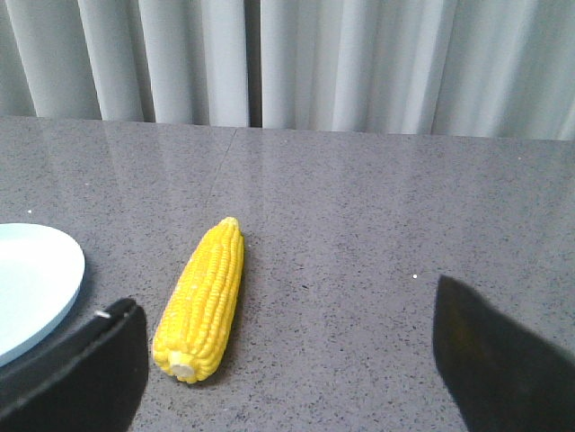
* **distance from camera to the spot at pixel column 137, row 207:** 515 millimeters
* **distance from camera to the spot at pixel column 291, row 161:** 616 millimeters
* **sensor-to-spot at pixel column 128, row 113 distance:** 737 millimeters
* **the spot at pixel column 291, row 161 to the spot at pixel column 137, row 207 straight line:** 217 millimeters
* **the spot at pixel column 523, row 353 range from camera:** 81 millimeters
